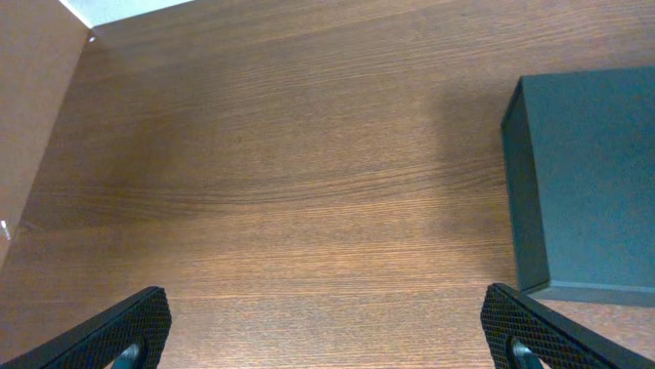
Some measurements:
### i need the depth for the point at <244, 312>
Use centimeters.
35.6 cm.

### i need the depth for the point at <103, 136>
Use centimeters.
51.6 cm.

### i need the depth for the point at <605, 259>
Use centimeters.
22.4 cm.

### i need the depth for the point at <607, 174>
Use centimeters.
24.4 cm.

### i need the depth for the point at <401, 119>
Use centimeters.
40.1 cm.

### i need the depth for the point at <260, 123>
Use centimeters.
45.0 cm.

### How far into the scene is the point at <413, 256>, counting from the camera? Use centimeters.
33.6 cm.

### Now find how far the point at <260, 123> is from the point at <103, 136>. Use centimeters.
26.8 cm.

